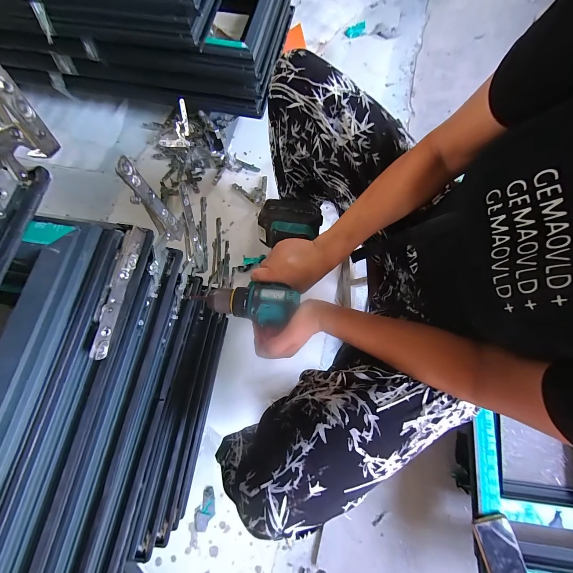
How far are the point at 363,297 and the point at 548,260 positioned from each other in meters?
0.626

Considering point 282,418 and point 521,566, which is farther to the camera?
point 521,566

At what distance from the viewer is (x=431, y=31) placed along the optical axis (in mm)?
1162

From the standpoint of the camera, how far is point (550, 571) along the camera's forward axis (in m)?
0.543

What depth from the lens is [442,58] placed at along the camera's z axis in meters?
1.123

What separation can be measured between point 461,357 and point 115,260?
39.5cm

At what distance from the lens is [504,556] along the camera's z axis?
52.9cm

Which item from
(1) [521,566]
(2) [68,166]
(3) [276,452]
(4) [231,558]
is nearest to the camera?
(3) [276,452]

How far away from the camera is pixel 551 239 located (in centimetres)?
19.7

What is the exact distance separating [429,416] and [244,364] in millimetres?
547

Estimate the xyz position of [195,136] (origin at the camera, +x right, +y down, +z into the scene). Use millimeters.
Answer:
(-349, -576, 982)

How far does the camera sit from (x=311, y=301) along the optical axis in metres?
0.377

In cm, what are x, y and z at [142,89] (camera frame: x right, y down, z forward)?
(-51.4, -70.2, 91.3)

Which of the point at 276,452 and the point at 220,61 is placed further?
the point at 220,61

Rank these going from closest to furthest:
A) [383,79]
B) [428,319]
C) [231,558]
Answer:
[428,319]
[231,558]
[383,79]

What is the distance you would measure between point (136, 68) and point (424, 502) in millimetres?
1524

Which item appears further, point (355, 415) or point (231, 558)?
point (231, 558)

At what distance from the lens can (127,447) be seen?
0.329m

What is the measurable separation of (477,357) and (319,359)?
0.519 meters

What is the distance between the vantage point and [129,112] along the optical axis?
103.5cm

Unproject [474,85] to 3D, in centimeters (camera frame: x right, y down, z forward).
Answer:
(77.3, -82.6, 105.2)

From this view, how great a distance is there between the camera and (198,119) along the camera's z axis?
3.284 ft

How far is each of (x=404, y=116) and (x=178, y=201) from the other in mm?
969
